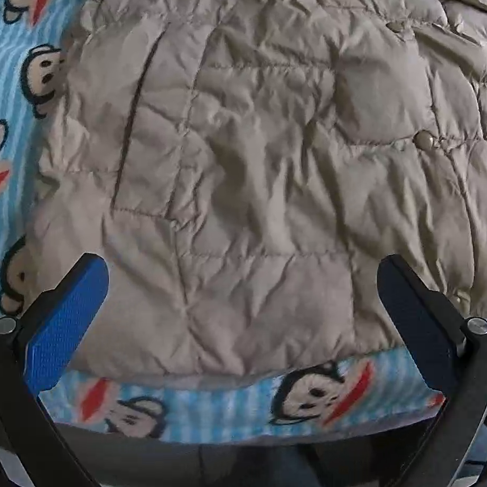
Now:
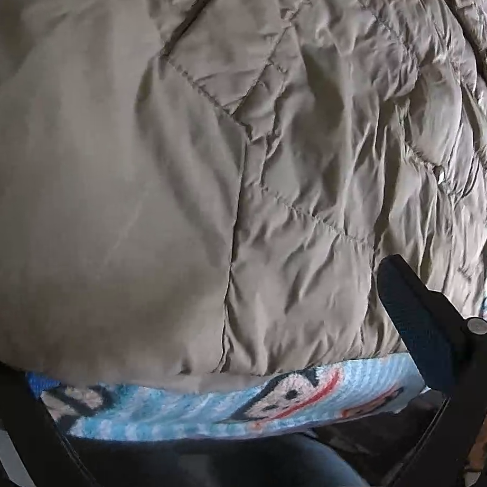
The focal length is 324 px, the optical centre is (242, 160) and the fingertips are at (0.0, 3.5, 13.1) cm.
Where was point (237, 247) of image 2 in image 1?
[186, 296]
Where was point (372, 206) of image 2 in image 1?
[322, 220]
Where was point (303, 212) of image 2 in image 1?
[235, 256]
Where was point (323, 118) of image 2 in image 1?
[231, 183]
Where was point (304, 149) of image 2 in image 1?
[224, 213]
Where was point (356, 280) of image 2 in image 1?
[322, 289]
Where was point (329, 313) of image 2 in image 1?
[291, 322]
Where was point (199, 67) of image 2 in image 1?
[132, 201]
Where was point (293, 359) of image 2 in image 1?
[263, 362]
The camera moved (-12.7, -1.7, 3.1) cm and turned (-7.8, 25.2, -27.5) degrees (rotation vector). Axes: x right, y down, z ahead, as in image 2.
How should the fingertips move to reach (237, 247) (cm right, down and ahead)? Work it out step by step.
Match in image 1: (186, 296)
Lens distortion: large, but it has little effect on this depth
With the camera's turn undone = (186, 296) rotated by (7.8, -25.2, 27.5) degrees = (-36, 187)
Shift in x = -36 - 237 = -273 px
Pixels from centre = -36 - 242 = -278 px
Depth = (focal length * move right - pixels from centre * move ahead) / shift = (324 * (-12.7) - (-278) * 3.1) / (-273) = (-4114.8 - (-861.8)) / (-273) = -3253 / (-273) = 11.9 cm
Right of the camera = (x - centre x) * depth / focal length = (237 - 242) * 11.9 / 324 = -0.2 cm
Down from the camera = (y - centre y) * depth / focal length = (247 - 160) * 11.9 / 324 = 3.2 cm
Offset = (right, down, depth) - fingertips = (-0.2, 3.2, 11.9) - (0.0, 3.5, 13.1) = (-0.2, -0.3, -1.2) cm
Would closing now pinch that exact spot? yes
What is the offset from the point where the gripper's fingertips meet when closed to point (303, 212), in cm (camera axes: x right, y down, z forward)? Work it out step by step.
Match in image 1: (235, 256)
Lens distortion: small
With the camera's turn undone = (235, 256) rotated by (7.8, -25.2, 27.5) degrees = (49, 169)
Shift in x = 49 - 303 = -254 px
Pixels from centre = 49 - 242 = -193 px
Depth = (focal length * move right - pixels from centre * move ahead) / shift = (324 * (-12.7) - (-193) * 3.1) / (-254) = (-4114.8 - (-598.3)) / (-254) = -3516.5 / (-254) = 13.8 cm
Right of the camera = (x - centre x) * depth / focal length = (303 - 242) * 13.8 / 324 = 2.6 cm
Down from the camera = (y - centre y) * depth / focal length = (212 - 160) * 13.8 / 324 = 2.2 cm
Offset = (right, down, depth) - fingertips = (2.6, 2.2, 13.8) - (0.0, 3.5, 13.1) = (2.6, -1.3, 0.7) cm
Would closing now pinch that exact spot? maybe
